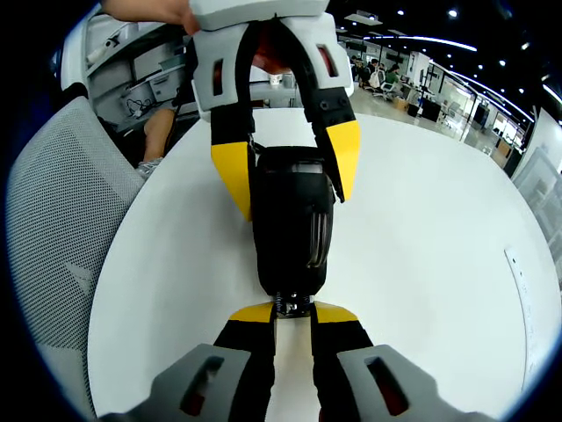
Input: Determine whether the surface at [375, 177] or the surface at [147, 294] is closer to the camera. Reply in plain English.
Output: Closer: the surface at [147, 294]
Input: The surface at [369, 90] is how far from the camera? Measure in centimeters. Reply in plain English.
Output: I'd estimate 411.5 cm.
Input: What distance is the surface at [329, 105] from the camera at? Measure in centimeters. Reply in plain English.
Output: Estimated at 8.9 cm.
